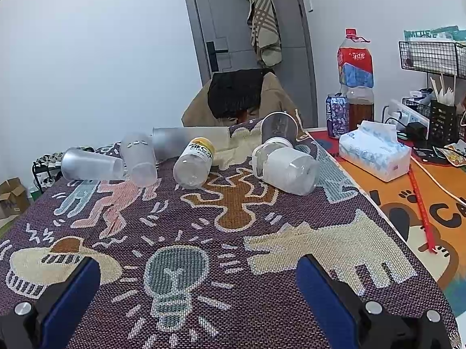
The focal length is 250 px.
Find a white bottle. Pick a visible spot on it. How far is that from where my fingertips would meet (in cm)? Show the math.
Where the fingertips would meet: at (198, 253), depth ≈ 12.9 cm
White bottle: at (191, 170), depth ≈ 43.3 cm
Forward = object depth - fingertip depth = 43.3 - 12.9 = 30.4 cm
Right of the fingertips ≈ -1.0 cm
Down from the fingertips ≈ -6.3 cm
Total distance = √(forward² + right² + down²) = √(30.4² + (-1.0)² + (-6.3)²) = 31.1 cm
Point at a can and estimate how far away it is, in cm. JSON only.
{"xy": [337, 105], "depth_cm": 51.6}
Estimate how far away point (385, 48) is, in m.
0.730
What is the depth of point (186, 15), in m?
1.521
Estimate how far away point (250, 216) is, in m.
0.347
